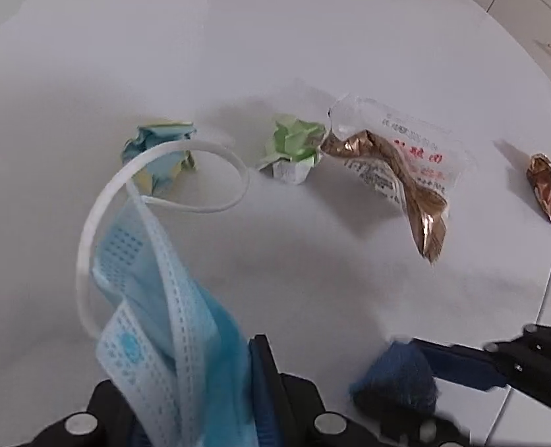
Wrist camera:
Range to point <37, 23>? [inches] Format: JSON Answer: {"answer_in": 10.6}
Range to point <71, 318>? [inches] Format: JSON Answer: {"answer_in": 6.7}
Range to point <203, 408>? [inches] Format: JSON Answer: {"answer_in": 3.6}
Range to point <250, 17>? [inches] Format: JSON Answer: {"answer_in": 12.8}
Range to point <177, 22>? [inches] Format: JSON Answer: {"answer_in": 11.8}
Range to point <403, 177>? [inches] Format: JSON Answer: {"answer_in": 8.6}
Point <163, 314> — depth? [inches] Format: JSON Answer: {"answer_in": 3.7}
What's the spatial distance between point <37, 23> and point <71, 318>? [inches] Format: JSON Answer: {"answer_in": 10.2}
